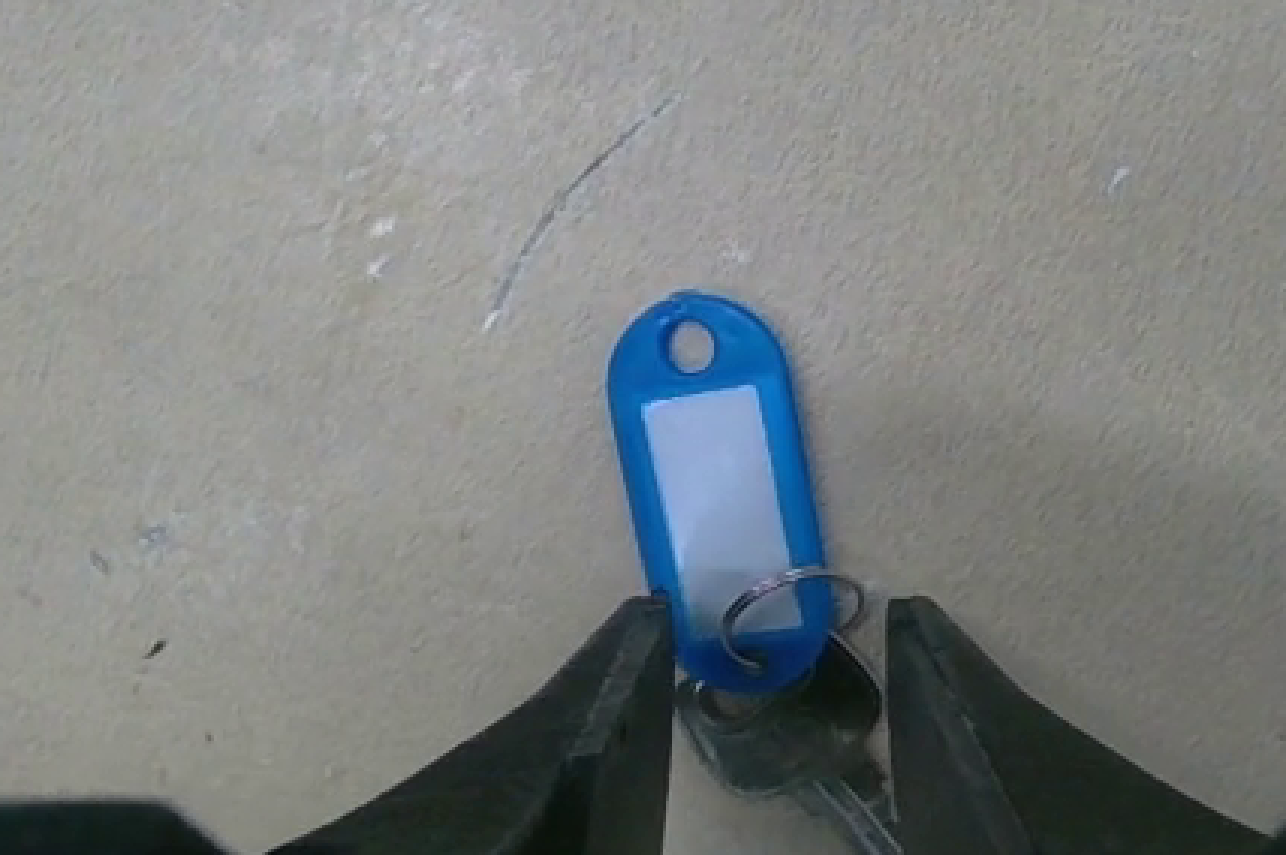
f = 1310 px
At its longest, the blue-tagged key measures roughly 0.05m.
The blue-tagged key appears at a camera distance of 0.16m.
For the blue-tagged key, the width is 0.02m.
